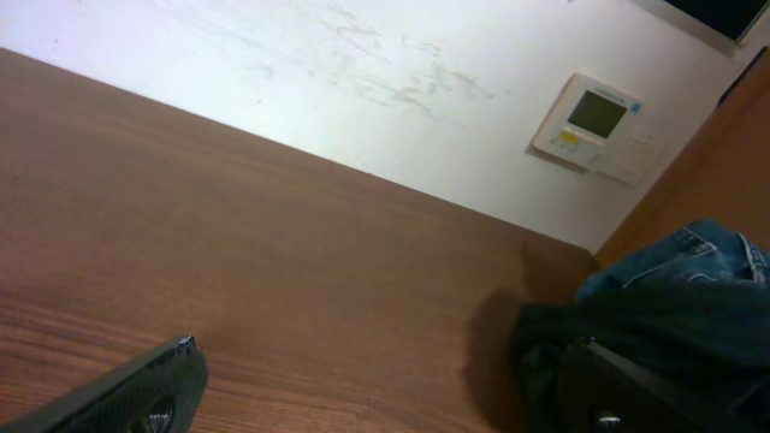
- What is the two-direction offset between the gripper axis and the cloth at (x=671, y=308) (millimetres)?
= right by 215, down by 111
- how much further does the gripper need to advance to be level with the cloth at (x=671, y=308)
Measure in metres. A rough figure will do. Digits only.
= 0.16
